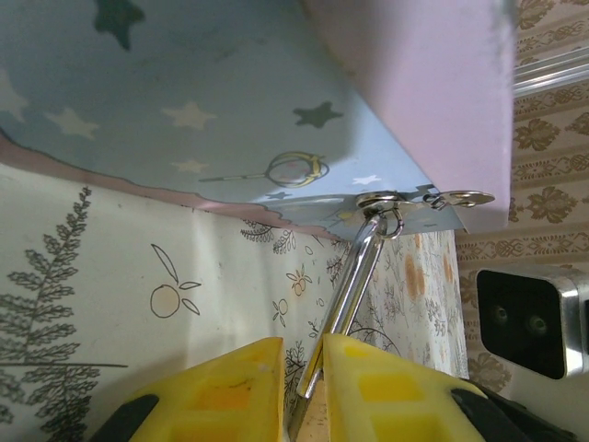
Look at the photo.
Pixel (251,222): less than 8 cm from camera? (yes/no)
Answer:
no
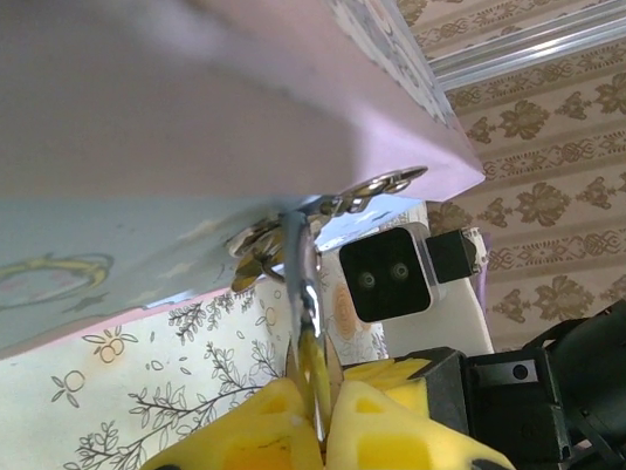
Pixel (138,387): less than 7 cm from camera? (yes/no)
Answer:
no
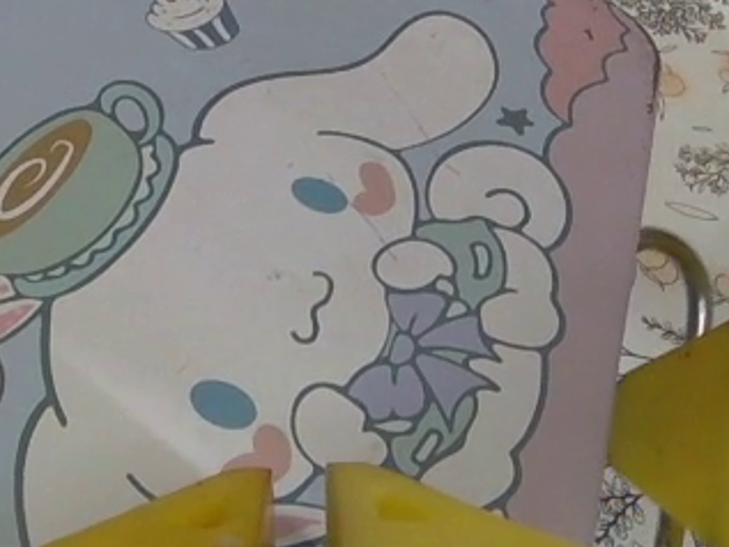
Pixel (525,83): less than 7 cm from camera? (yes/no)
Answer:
no
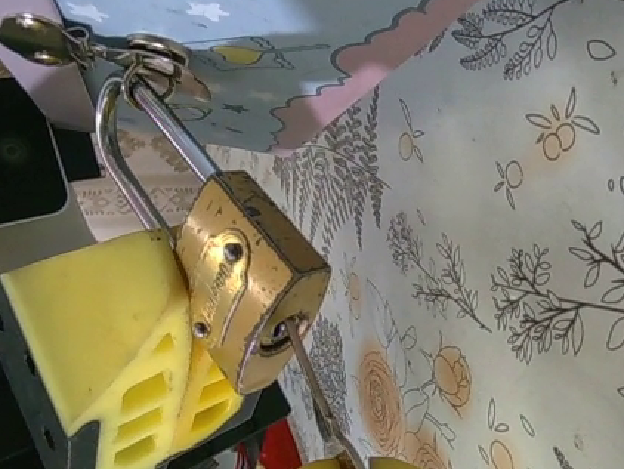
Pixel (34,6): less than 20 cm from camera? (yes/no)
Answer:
yes
